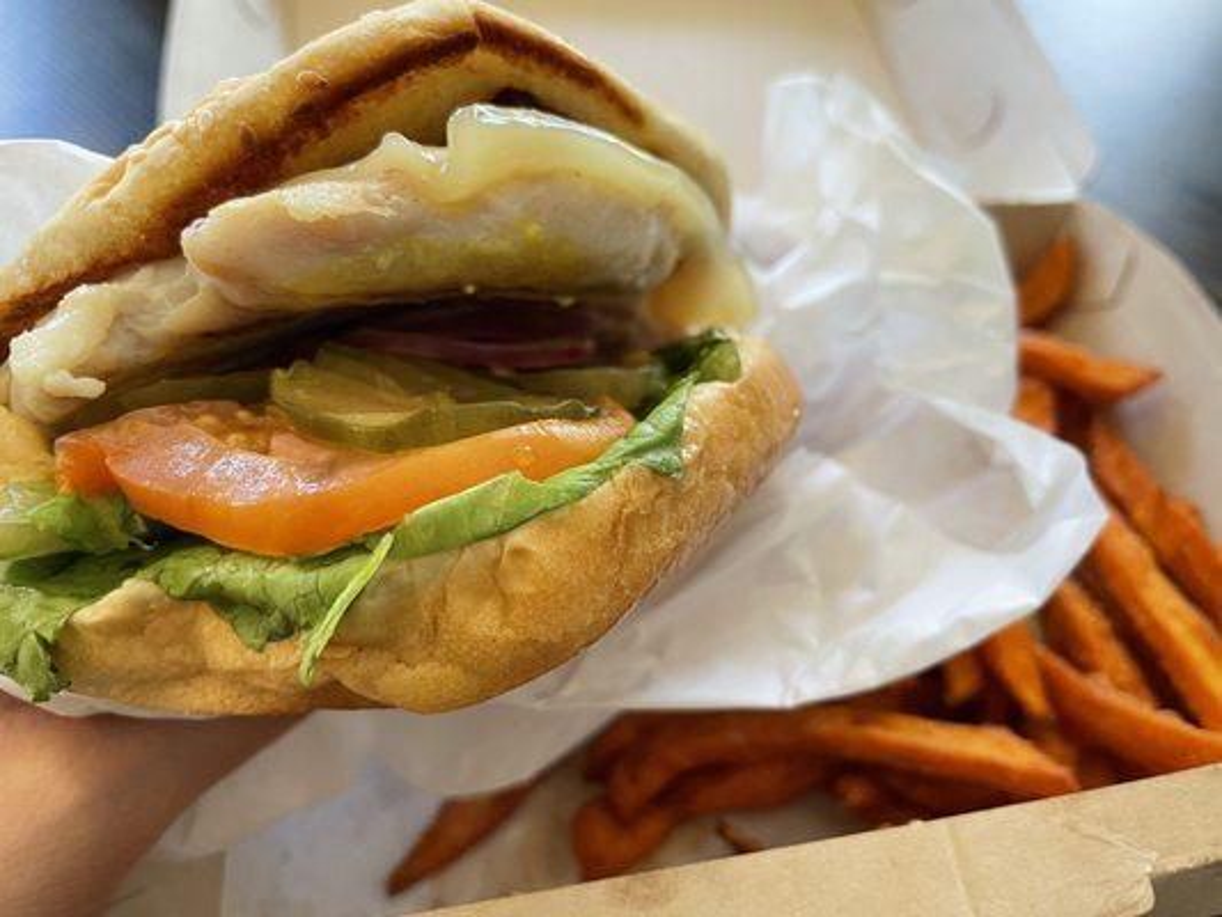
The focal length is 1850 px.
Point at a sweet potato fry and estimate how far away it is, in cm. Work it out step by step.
Position in the image: (837, 741)
Edge pixels: (627, 755), (1067, 769)
Size in pixels = √((1067 − 627)² + (769 − 755)²) = 440 px
Actual size ≈ 7.8 cm
Distance = focal length × actual size / size in pixels = 1850 × 7.8 / 440 = 32.8 cm
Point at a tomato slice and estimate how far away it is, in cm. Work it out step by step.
Position in the image: (299, 475)
Edge pixels: (60, 480), (629, 425)
Size in pixels = √((629 − 60)² + (480 − 425)²) = 572 px
Actual size ≈ 7.5 cm
Distance = focal length × actual size / size in pixels = 1850 × 7.5 / 572 = 24.3 cm
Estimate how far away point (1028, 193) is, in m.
0.417
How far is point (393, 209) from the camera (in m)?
0.250
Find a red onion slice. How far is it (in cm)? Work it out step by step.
Position in the image: (478, 349)
Edge pixels: (347, 340), (592, 356)
Size in pixels = √((592 − 347)² + (356 − 340)²) = 246 px
Actual size ≈ 3.9 cm
Distance = focal length × actual size / size in pixels = 1850 × 3.9 / 246 = 29.3 cm
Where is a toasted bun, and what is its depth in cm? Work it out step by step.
Position in the image: (461, 588)
Edge pixels: (76, 691), (792, 429)
Size in pixels = √((792 − 76)² + (691 − 429)²) = 762 px
Actual size ≈ 10.1 cm
Distance = focal length × actual size / size in pixels = 1850 × 10.1 / 762 = 24.5 cm
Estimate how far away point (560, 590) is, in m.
0.242
